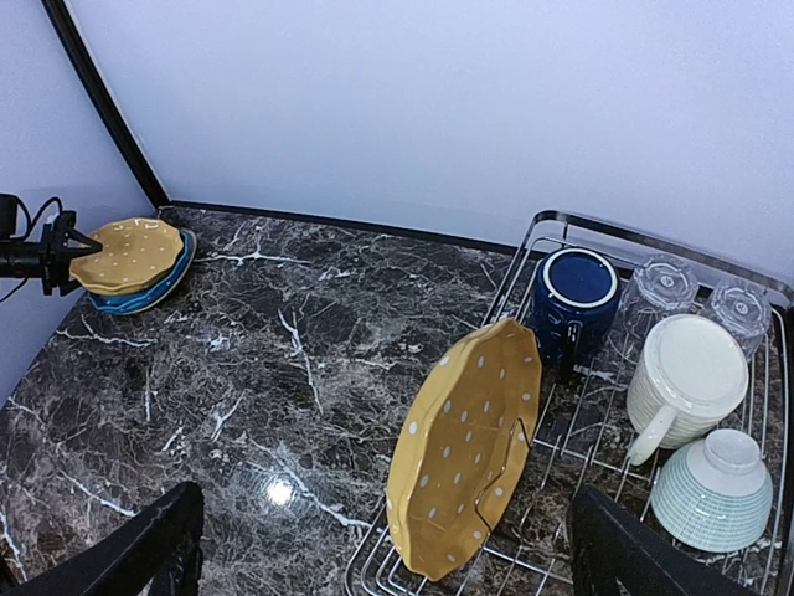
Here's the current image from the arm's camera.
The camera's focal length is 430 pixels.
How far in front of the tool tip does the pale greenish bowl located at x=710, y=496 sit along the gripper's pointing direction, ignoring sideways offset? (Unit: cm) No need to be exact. About 8 cm.
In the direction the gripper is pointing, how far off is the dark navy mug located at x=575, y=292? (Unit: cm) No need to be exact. About 26 cm.
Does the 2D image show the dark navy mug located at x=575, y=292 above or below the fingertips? Above.
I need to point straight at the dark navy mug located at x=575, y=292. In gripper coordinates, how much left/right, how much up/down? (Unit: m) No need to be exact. Right: 0.17 m, down: 0.06 m.
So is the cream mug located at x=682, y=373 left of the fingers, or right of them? Right.
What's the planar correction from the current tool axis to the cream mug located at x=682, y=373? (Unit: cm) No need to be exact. Right: 24 cm, down: 9 cm.
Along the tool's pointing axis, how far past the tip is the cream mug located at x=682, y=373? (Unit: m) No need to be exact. About 0.16 m.
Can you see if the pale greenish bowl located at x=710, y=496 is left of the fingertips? Nope.
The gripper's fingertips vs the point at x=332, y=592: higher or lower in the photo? Higher.
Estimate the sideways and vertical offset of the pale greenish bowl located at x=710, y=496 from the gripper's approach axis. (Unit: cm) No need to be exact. Right: 23 cm, down: 14 cm.
